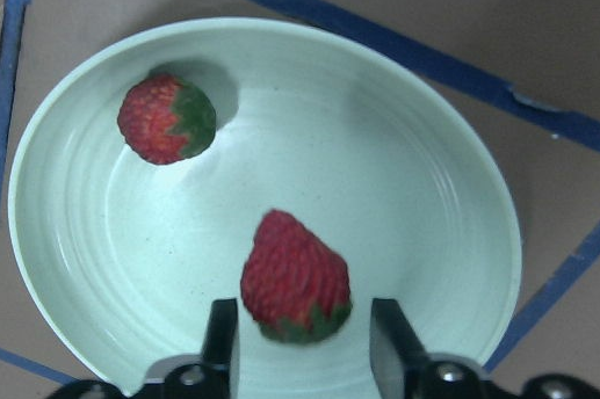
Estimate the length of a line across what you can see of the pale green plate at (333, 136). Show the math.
Real span: about 18.8 cm
Edge pixels: (25, 133), (507, 321)
Apparent span = sqrt((507 - 25)^2 + (321 - 133)^2) = 517 px
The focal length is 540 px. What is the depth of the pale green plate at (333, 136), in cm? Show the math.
Distance from the camera = focal length * real span / apparent span = 540 * 18.8 / 517 = 19.6 cm
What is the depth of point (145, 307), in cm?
25.2
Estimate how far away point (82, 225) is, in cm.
22.9
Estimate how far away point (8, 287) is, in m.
0.272
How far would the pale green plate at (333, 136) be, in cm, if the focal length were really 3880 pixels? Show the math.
Distance from the camera = focal length * real span / apparent span = 3880 * 18.8 / 517 = 141.1 cm
